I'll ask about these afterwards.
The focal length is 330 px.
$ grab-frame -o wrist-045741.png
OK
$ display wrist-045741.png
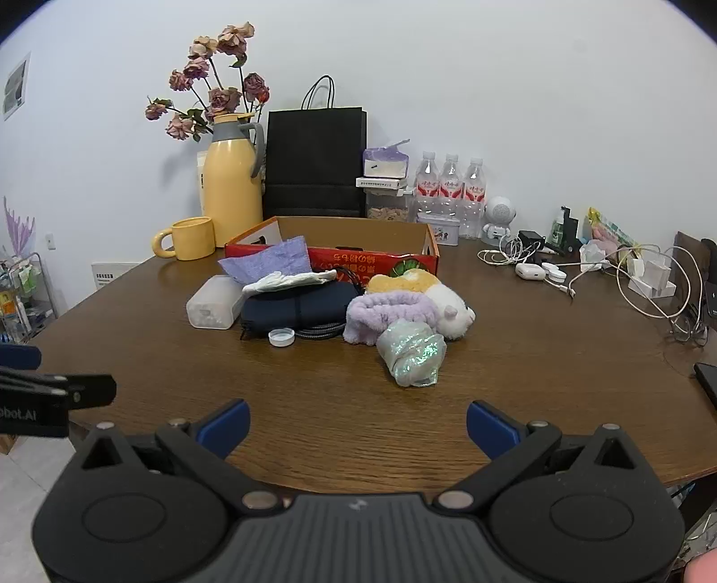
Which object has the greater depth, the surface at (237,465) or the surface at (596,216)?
The surface at (596,216) is deeper.
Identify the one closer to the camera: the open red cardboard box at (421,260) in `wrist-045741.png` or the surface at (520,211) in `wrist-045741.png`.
The open red cardboard box at (421,260) in `wrist-045741.png`.
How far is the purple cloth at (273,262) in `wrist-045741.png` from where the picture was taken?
Maybe 46.3 cm.
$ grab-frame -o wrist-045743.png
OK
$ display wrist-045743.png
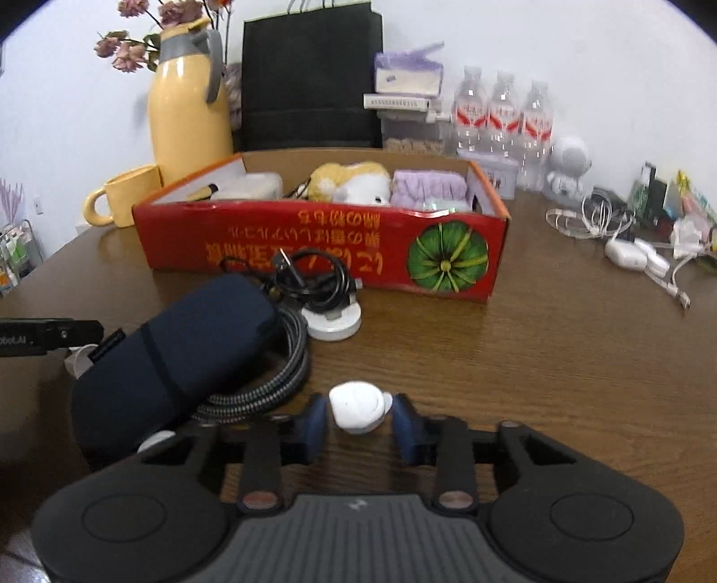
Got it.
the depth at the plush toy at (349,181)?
Close to 33.1 cm.
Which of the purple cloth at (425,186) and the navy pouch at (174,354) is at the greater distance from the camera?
The purple cloth is further away.
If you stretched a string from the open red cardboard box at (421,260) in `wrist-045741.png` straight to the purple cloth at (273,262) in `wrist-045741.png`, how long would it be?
Close to 21.0 cm.
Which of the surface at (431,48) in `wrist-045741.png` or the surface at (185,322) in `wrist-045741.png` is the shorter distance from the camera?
Pretty sure it's the surface at (185,322) in `wrist-045741.png`.
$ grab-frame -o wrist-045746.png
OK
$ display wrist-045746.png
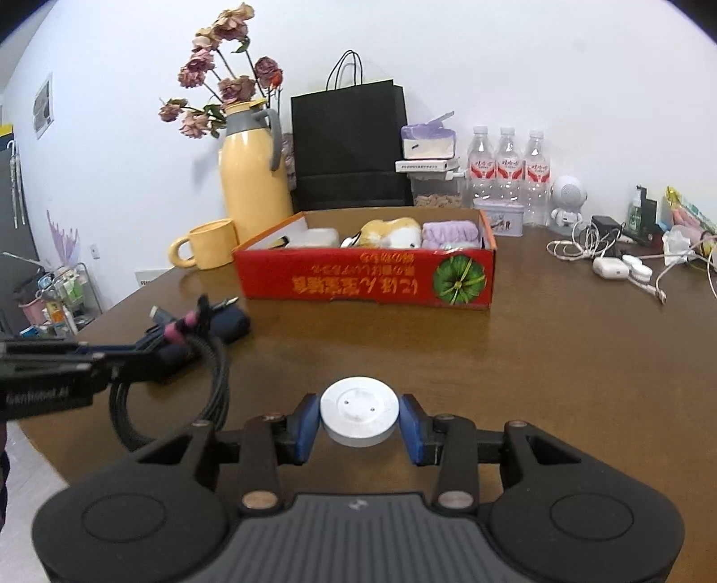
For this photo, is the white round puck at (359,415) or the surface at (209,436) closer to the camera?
That's the surface at (209,436).
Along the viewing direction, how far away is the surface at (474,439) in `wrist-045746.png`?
I'd estimate 8.1 cm.
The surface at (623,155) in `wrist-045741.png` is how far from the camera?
Its depth is about 65.8 cm.
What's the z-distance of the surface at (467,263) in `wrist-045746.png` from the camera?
The depth is 33.3 cm.
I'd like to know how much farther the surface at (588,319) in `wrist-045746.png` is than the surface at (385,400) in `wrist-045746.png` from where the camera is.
Estimated 18.8 cm.
